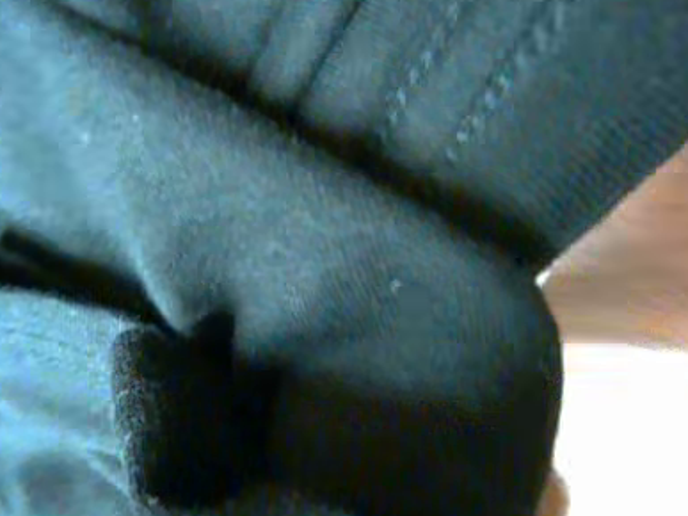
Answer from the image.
- How far is the dark fabric @ 249,266 from where the picture was taken? Answer in inches.
- The depth is 3.4 in.
- Depth of the surface at 59,178 from the viewer? Answer in inches.
- Around 4.2 in.
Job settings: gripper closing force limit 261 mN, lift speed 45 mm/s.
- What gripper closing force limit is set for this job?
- 261 mN
- The surface at 384,166 and the surface at 640,495: how much farther off is the second one? Answer in inches.
- Around 0.8 in deeper.
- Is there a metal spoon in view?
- No, there isn't.
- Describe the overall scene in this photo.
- A close-up shows dark bluish-grey fabric, folded and bunched, with deep shadows between the folds. A lighter blue area of cloth sits at the lower left. On the right, the blurry background is brownish above and bright white below.
- Check whether the distance from the camera to the surface at 566,410 exceeds 7 in. (Y/N)
- N.
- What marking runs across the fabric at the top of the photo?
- Lines of stitching run across it.
